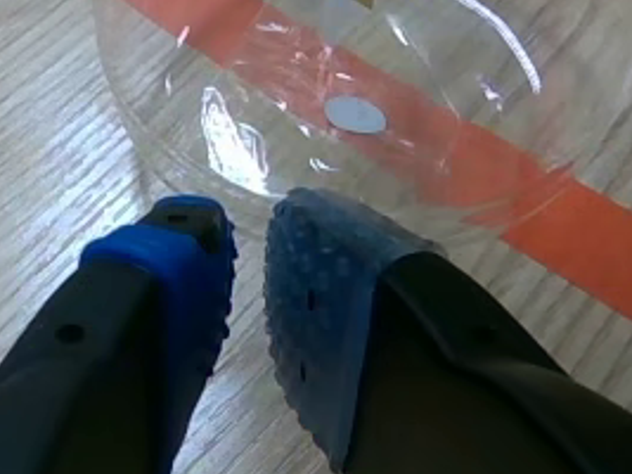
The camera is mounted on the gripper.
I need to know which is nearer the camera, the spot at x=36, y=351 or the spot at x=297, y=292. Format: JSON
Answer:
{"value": "spot at x=36, y=351"}
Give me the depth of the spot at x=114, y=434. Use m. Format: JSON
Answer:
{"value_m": 0.089}
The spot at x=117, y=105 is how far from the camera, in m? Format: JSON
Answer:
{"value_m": 0.189}
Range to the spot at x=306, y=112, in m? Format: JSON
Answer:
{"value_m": 0.185}
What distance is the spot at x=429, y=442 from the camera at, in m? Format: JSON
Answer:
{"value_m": 0.095}
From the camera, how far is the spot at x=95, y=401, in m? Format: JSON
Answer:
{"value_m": 0.081}
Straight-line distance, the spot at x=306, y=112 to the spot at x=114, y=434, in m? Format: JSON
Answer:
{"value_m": 0.107}
